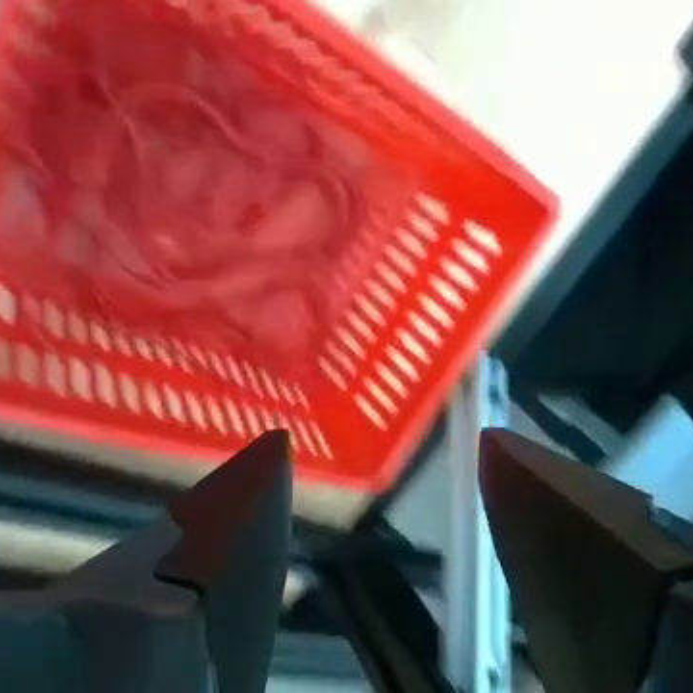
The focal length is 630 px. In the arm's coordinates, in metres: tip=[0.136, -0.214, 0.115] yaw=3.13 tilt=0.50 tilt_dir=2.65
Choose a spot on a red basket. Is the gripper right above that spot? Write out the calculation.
Red basket: at (228, 231)
Spot straight below the gripper: (194, 232)
Error right in the image ≈ 0.011 m
Error up in the image ≈ -0.002 m
Image right, in the arm's axes = (cos(yaw), sin(yaw)) = (cos(3.13), sin(3.13)) = (-1.000, 0.012)
Image up, in the arm's axes = (-sin(yaw), cos(yaw)) = (-0.012, -1.000)
Move = error right × image right + error up × image up = 0.011 × (-1.000, 0.012) + (-0.002) × (-0.012, -1.000) = (-0.011, 0.002) m
New position = tip + move = (0.136, -0.214) + (-0.011, 0.002) = (0.125, -0.212) m
Length of the move = √((-0.011)² + 0.002²) = 0.011 m
Lined up (within 0.02 m)? 0.011 < 0.02, so yes
